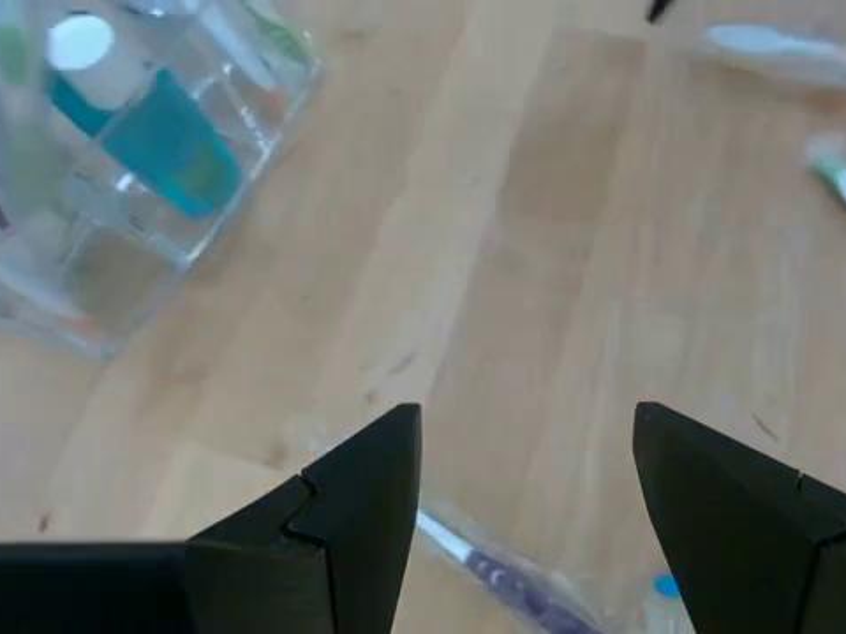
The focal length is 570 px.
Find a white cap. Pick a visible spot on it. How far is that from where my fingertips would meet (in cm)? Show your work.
Where the fingertips would meet: at (524, 422), depth: about 11.0 cm
White cap: at (92, 53), depth: about 18.3 cm
Ahead = object depth - fingertip depth = 18.3 - 11.0 = 7.3 cm
Right of the fingertips: about -13.3 cm
Down from the fingertips: about -10.6 cm
Distance = sqrt(ahead^2 + right^2 + down^2) = sqrt(7.3^2 + (-13.3)^2 + (-10.6)^2) = 18.5 cm
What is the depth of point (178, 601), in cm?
3.6
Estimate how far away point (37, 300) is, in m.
0.22
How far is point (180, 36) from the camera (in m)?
0.24
